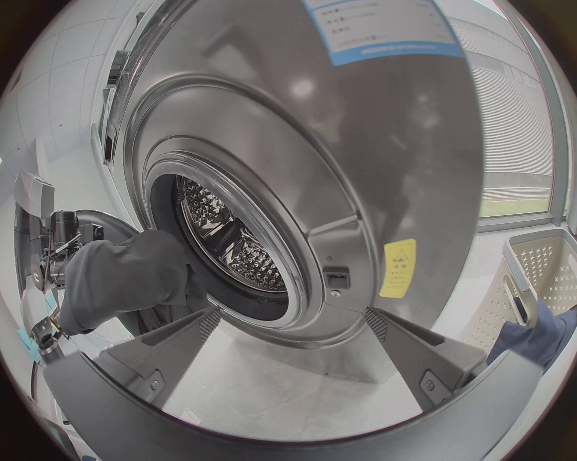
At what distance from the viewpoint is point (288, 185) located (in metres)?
0.102

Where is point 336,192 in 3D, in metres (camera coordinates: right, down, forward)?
(0.027, -0.022, 0.087)

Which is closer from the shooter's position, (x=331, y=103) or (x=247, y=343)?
(x=331, y=103)

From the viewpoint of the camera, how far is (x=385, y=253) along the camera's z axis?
0.293 ft

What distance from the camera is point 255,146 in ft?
0.311

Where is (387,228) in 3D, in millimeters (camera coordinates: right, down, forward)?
(57, -1, 82)

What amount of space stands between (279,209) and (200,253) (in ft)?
1.088

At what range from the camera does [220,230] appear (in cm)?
51.9

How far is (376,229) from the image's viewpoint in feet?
0.280

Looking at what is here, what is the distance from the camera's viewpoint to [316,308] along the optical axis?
0.545 feet

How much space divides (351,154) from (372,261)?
7.2cm

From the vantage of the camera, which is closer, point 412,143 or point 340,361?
point 412,143

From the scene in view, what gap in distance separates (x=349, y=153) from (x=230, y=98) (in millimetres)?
82

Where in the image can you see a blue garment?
(535, 338)

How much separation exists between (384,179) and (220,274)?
396 mm

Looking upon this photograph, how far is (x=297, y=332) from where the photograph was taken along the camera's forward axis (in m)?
0.231

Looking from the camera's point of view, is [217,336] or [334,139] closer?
[334,139]

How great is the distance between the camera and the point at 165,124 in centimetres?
11.2
